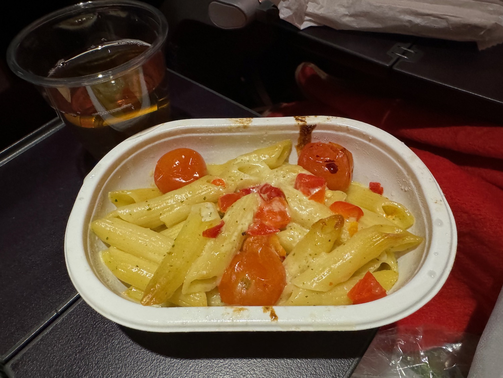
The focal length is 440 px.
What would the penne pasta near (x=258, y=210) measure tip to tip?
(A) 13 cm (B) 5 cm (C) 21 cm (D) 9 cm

(A)

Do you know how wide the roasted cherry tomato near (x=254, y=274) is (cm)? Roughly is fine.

3 cm

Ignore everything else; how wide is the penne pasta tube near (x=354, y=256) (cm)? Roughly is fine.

1 cm

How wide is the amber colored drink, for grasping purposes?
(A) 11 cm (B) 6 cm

(B)

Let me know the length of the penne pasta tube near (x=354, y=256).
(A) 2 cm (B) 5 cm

(B)

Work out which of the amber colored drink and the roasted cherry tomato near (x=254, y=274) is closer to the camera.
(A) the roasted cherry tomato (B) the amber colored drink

(A)

